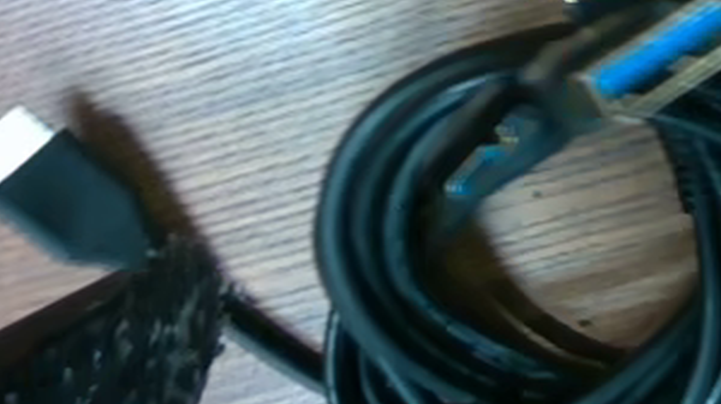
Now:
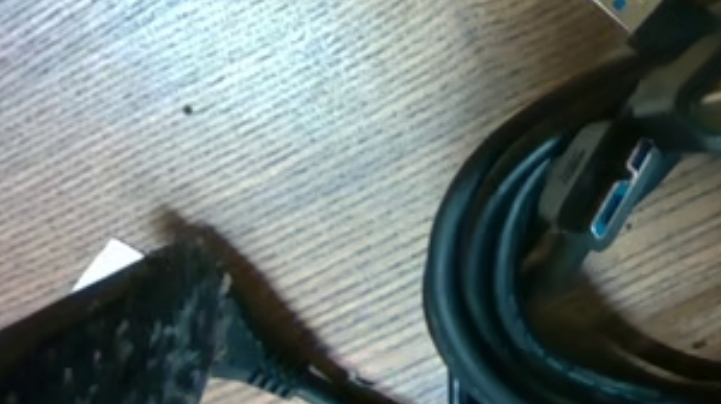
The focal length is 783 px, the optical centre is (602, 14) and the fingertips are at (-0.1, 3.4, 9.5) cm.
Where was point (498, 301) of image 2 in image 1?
[386, 245]
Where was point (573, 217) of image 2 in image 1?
[438, 169]
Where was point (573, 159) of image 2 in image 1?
[461, 116]
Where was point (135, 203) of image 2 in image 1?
[46, 78]
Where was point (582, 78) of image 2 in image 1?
[511, 37]
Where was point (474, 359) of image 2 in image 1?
[354, 299]
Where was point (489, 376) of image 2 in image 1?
[366, 318]
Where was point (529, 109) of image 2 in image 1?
[452, 58]
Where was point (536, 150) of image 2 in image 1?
[441, 101]
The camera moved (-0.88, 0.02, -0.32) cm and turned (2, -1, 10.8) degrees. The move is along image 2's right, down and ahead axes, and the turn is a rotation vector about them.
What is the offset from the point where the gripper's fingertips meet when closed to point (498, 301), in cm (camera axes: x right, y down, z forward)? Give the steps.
Match in image 1: (386, 245)
Lens distortion: small
Corrected for the turn = (386, 245) rotated by (-2, 1, -10.8) degrees = (448, 309)
Disparity in x = 448 - 498 = -50 px
Pixels from centre = 448 - 602 = -154 px
Depth = (focal length × move right - pixels from centre × move ahead) / disparity = (783 × (-0.88) - (-154) × (-0.32)) / (-50) = (-689.04 - 49.28) / (-50) = -738.32 / (-50) = 14.8 cm
Right of the camera = (x - centre x) × depth / focal length = (498 - 602) × 14.8 / 783 = -2.0 cm
Down from the camera = (y - centre y) × depth / focal length = (301 - 14) × 14.8 / 783 = 5.4 cm
From the fingertips = (right, down, depth) - fingertips = (-2.0, 5.4, 14.8) - (-0.1, 3.4, 9.5) = (-1.9, 2.0, 5.3) cm
Between the fingers? no
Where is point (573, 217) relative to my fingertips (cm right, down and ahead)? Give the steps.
Match in image 1: (438, 169)
Lens distortion: small
Corrected for the turn = (438, 169) rotated by (-2, 1, -10.8) degrees = (485, 224)
Disparity in x = 485 - 573 = -88 px
Pixels from centre = 485 - 602 = -117 px
Depth = (focal length × move right - pixels from centre × move ahead) / disparity = (783 × (-0.88) - (-117) × (-0.32)) / (-88) = (-689.04 - 37.44) / (-88) = -726.48 / (-88) = 8.3 cm
Right of the camera = (x - centre x) × depth / focal length = (573 - 602) × 8.3 / 783 = -0.3 cm
Down from the camera = (y - centre y) × depth / focal length = (217 - 14) × 8.3 / 783 = 2.2 cm
From the fingertips = (right, down, depth) - fingertips = (-0.3, 2.2, 8.3) - (-0.1, 3.4, 9.5) = (-0.2, -1.2, -1.2) cm
Between the fingers? maybe
